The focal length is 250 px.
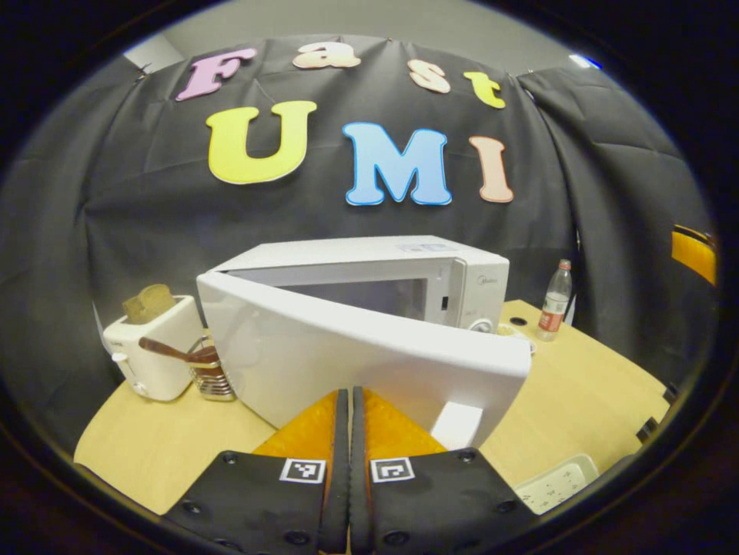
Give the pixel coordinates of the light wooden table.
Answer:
(573, 401)

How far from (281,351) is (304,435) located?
0.12 metres

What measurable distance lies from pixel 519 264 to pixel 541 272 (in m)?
0.17

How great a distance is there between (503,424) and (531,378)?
16.6cm

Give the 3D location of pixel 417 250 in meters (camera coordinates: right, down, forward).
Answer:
(0.079, -0.051, 0.393)

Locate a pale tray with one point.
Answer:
[557, 484]

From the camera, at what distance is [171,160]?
0.49 metres

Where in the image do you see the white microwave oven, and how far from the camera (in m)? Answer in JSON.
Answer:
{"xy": [396, 270], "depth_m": 0.329}

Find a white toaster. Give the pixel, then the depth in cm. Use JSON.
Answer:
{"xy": [153, 358], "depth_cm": 28.1}

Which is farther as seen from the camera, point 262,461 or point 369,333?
point 369,333

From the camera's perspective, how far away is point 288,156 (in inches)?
24.42

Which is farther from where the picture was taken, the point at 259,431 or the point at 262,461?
the point at 259,431

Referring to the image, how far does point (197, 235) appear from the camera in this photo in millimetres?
590

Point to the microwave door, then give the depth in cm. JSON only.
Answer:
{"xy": [349, 362], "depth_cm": 15.1}

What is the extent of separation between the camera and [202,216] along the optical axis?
0.58 m

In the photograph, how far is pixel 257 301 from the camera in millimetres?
192

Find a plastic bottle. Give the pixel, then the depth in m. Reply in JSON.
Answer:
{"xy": [553, 301], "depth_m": 0.507}

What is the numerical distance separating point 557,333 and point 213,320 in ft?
2.72

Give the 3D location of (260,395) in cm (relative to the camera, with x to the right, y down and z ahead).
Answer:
(-13.9, 17.4, 26.4)

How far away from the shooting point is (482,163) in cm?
79.2

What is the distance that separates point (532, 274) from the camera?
929 mm

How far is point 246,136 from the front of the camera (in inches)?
22.32

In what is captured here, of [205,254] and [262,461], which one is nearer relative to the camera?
[262,461]
